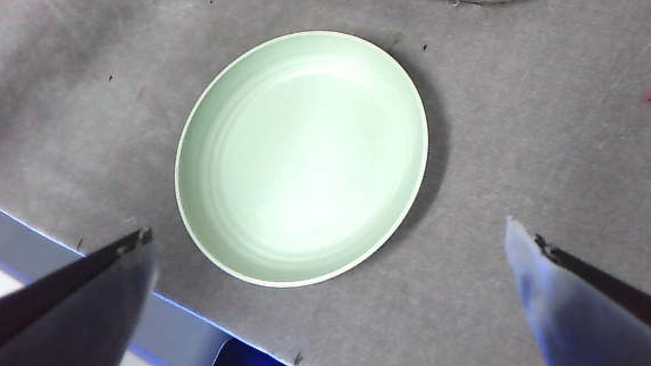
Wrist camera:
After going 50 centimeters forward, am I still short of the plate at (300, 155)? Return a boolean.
false
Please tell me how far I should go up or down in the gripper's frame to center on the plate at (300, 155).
down 7.8 centimeters
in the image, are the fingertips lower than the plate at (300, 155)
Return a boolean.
true
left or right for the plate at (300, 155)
left
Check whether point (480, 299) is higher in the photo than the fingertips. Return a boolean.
false
